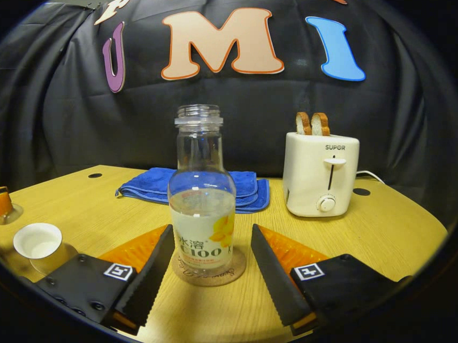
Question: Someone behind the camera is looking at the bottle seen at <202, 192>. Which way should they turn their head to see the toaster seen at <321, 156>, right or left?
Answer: right

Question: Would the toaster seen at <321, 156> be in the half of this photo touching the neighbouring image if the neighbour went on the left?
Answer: no

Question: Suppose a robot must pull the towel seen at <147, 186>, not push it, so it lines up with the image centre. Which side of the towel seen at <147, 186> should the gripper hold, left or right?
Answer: right

